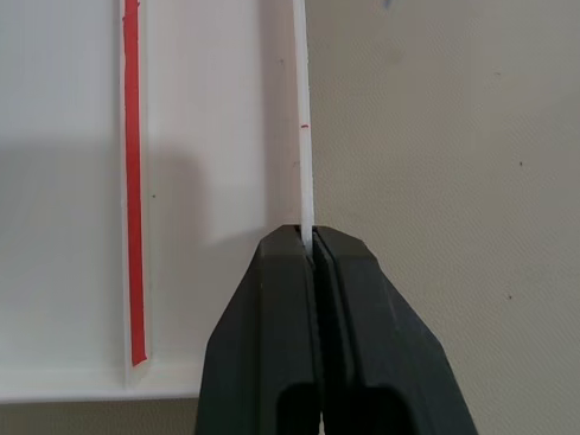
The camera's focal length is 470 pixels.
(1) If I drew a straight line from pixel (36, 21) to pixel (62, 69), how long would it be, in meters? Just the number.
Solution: 0.014
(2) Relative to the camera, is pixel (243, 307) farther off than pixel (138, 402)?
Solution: No
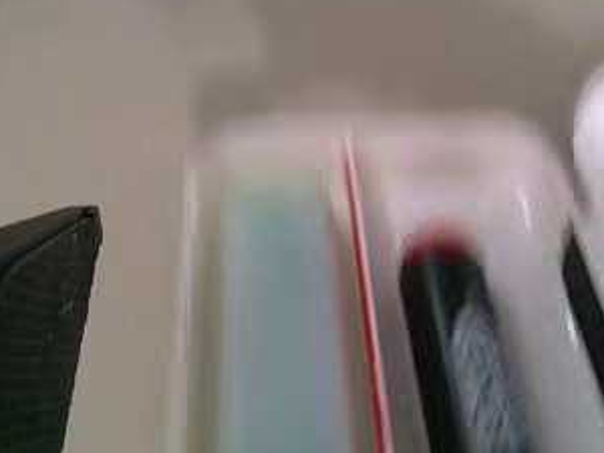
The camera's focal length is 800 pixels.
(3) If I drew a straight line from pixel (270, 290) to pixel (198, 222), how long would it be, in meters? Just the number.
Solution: 0.034
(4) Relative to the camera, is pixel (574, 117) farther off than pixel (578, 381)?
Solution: Yes
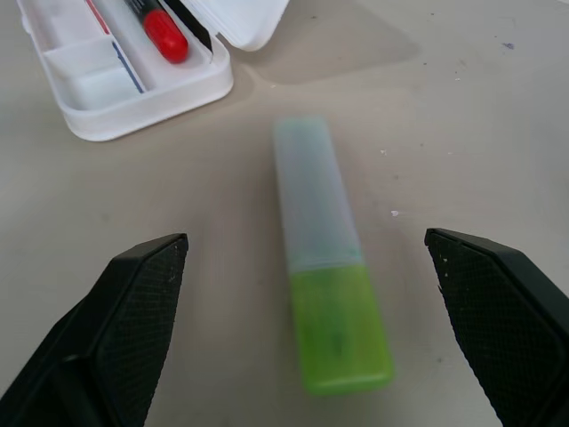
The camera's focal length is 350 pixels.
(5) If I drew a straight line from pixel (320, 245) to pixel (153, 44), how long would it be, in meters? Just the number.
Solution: 0.138
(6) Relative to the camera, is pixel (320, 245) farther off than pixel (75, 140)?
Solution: No
